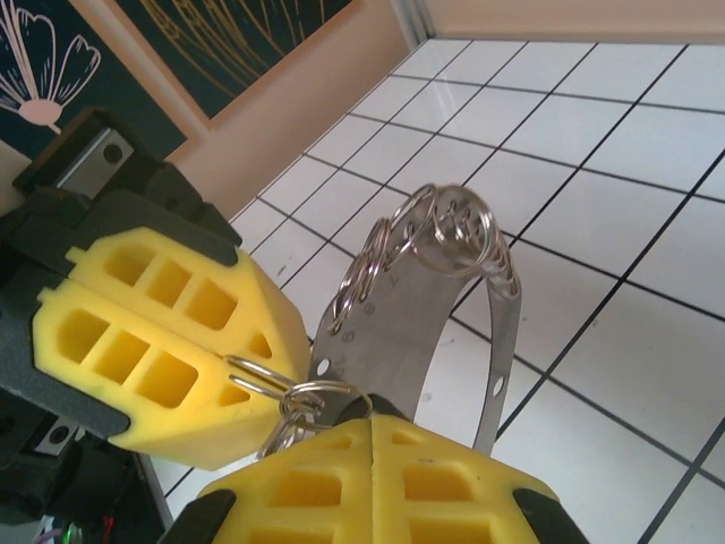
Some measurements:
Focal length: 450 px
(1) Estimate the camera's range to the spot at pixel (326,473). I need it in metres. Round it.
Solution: It's 0.07 metres away.
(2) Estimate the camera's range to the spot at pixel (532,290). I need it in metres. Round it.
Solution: It's 0.38 metres away.
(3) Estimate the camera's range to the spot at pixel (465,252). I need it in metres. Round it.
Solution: It's 0.14 metres away.
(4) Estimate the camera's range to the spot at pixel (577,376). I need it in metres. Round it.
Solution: It's 0.32 metres away.
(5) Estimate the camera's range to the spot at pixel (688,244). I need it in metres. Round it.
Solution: It's 0.34 metres away.
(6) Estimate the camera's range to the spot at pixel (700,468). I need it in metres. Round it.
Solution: It's 0.26 metres away.
